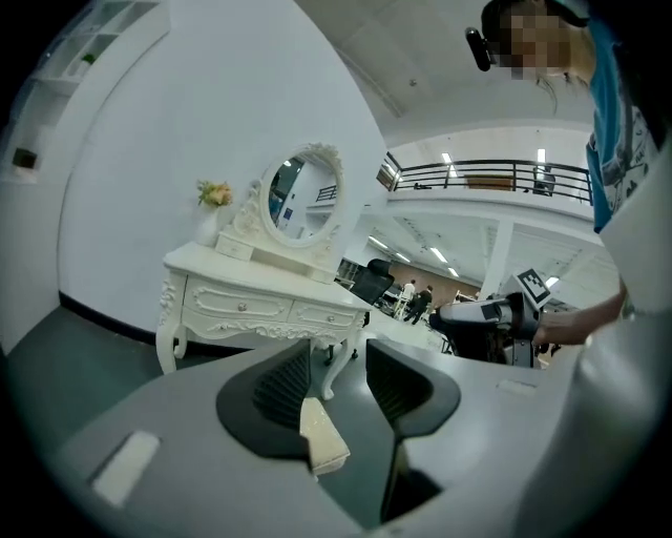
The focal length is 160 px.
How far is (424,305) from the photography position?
18.335 ft

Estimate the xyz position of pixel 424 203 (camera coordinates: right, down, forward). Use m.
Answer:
(1.697, -1.262, 2.782)

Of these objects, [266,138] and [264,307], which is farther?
[266,138]

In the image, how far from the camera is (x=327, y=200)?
1.01m

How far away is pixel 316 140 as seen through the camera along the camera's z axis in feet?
2.68

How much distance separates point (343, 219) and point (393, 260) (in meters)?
5.37

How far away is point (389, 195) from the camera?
343.5 cm

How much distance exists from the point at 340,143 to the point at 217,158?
2.482 ft

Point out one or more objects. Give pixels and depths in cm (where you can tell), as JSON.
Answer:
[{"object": "oval mirror", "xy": [306, 201]}, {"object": "small yellow flowers", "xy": [215, 194], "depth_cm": 57.0}]

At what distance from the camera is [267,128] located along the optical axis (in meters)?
0.66

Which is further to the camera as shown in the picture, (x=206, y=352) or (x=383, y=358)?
(x=206, y=352)

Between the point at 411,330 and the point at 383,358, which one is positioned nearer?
the point at 383,358

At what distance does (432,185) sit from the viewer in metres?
2.83

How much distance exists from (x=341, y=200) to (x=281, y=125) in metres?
0.60

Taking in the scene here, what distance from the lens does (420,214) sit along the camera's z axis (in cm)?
301.0

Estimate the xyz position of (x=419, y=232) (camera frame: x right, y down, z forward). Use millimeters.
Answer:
(2394, -1020, 4349)

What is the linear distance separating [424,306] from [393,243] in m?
2.75

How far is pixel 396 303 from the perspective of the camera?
19.602ft
